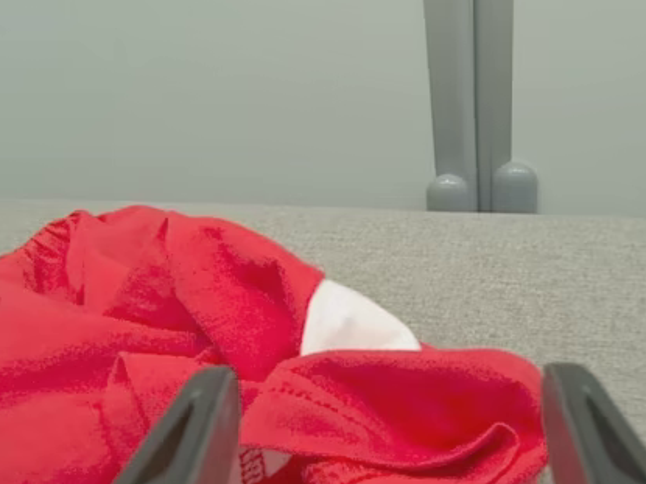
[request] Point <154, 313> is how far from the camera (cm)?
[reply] 20.9
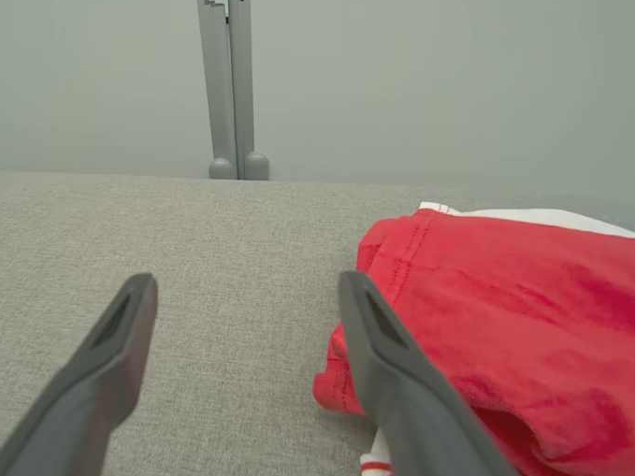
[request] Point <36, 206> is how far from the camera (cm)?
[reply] 36.2
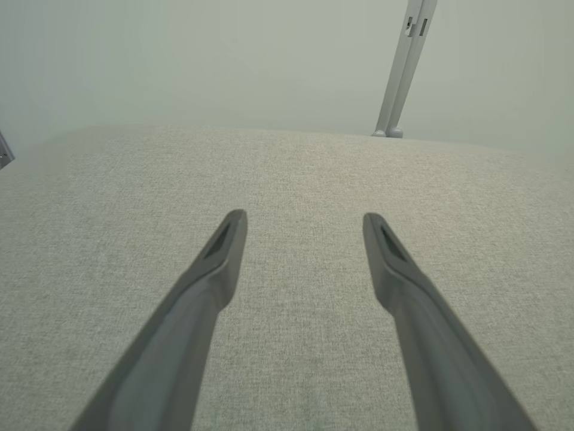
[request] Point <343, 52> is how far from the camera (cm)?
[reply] 61.1
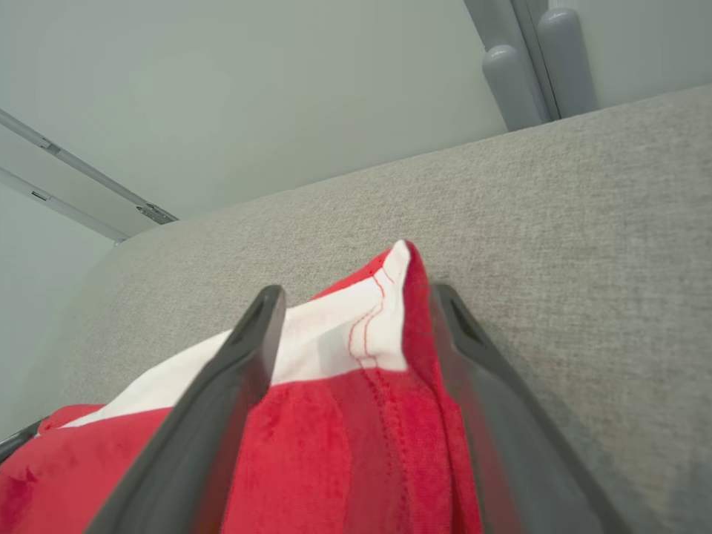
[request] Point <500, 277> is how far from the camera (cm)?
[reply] 12.7
